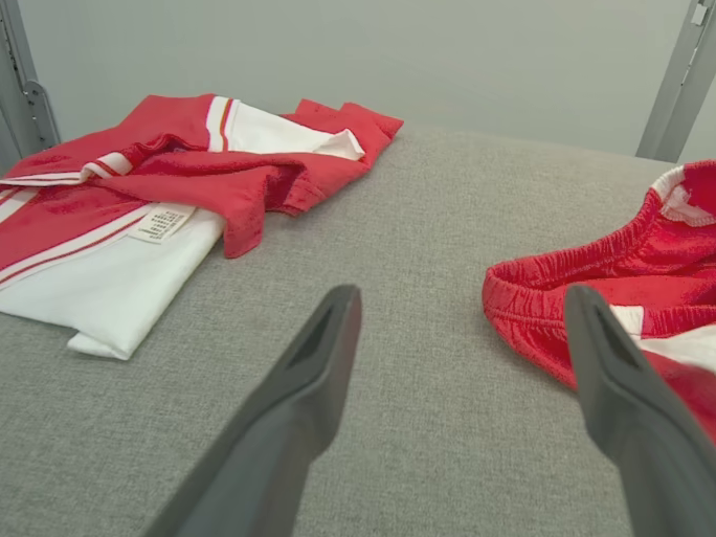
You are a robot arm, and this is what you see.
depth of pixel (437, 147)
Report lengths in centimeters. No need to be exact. 45 cm
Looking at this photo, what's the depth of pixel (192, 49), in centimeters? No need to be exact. 82 cm
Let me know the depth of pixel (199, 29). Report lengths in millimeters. 801 mm
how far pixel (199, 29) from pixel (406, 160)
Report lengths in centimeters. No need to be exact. 54 cm
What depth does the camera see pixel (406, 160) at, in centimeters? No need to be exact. 42 cm
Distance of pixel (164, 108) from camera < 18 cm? no
